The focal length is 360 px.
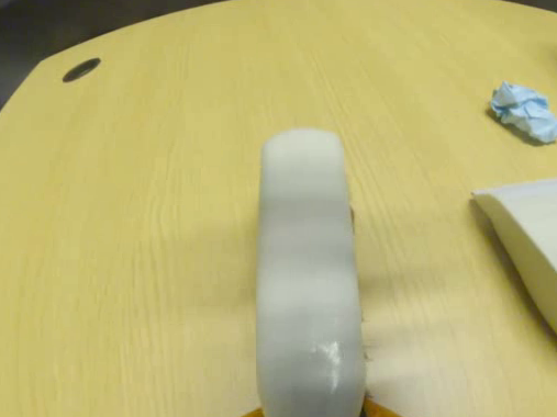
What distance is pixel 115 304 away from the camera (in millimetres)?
176

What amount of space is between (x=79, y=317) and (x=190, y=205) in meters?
0.10

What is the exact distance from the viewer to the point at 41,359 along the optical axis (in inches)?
6.33

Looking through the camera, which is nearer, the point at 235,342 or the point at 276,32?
the point at 235,342

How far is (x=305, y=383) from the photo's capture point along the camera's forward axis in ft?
0.30

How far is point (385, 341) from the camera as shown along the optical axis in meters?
0.15

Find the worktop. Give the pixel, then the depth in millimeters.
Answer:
(133, 234), 201 millimeters

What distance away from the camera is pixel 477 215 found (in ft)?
0.59

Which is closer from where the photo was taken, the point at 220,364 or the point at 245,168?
the point at 220,364

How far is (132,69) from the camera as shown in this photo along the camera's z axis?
1.073 ft

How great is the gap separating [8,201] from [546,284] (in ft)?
1.27

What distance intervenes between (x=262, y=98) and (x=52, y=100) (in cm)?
26.5

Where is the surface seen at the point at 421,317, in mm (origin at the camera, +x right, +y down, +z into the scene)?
(69, 59, 151)

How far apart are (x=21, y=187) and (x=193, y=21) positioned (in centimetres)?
30.6

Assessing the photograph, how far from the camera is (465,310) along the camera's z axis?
0.15 m

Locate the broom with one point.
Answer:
[309, 289]

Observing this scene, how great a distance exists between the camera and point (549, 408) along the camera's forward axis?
0.356 feet

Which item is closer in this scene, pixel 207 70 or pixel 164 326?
pixel 164 326

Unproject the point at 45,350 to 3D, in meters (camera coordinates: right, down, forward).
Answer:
(-0.146, 0.091, 0.164)
